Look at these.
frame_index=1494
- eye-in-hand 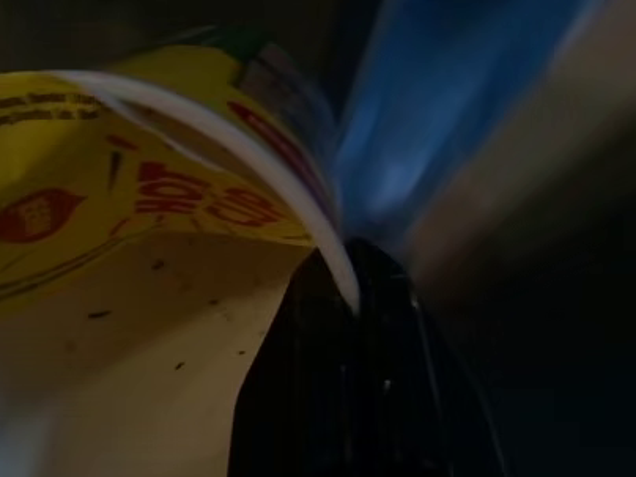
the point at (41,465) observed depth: 108 mm
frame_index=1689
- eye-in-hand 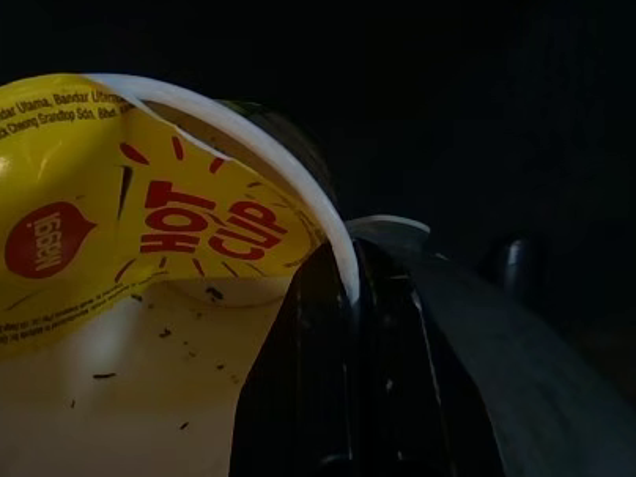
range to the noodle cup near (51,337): 124 mm
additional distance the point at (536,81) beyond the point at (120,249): 523 mm
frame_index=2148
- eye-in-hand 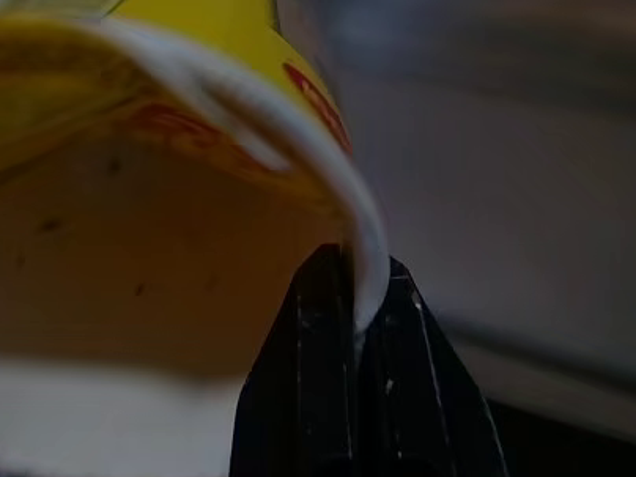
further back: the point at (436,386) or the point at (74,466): The point at (74,466)
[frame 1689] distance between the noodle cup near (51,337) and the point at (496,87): 593 mm
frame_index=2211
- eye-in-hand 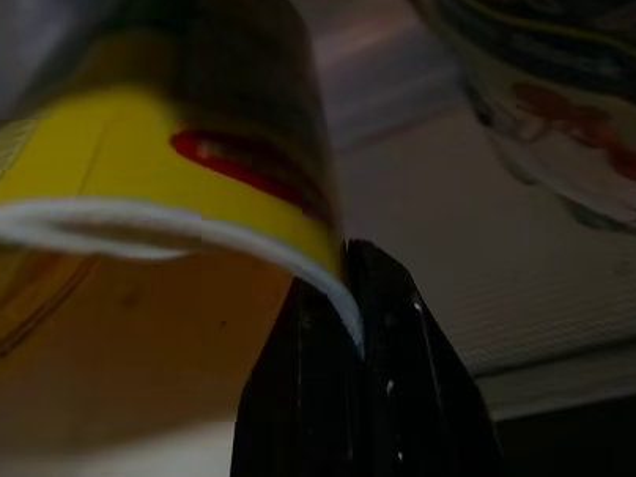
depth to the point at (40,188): 79 mm
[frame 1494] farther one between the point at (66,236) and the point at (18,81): The point at (66,236)
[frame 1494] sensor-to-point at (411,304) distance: 82 mm
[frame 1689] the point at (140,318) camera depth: 141 mm
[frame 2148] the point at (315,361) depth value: 75 mm
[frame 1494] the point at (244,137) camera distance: 76 mm
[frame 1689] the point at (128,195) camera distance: 108 mm
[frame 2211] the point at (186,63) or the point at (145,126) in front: The point at (145,126)
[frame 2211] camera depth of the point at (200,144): 91 mm
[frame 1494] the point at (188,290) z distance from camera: 140 mm
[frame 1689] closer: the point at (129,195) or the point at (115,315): The point at (129,195)
